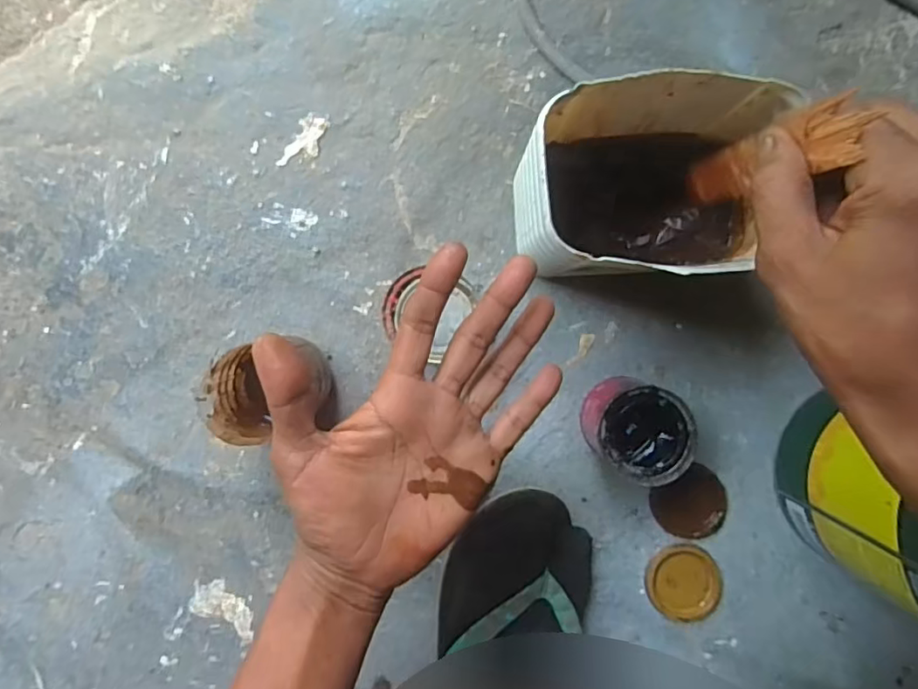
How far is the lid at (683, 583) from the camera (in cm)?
48.3
